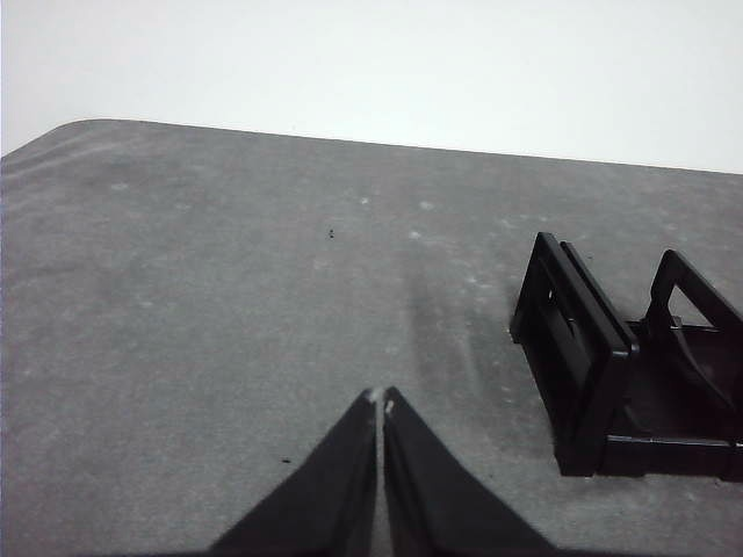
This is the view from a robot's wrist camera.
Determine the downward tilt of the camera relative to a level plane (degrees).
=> roughly 31 degrees
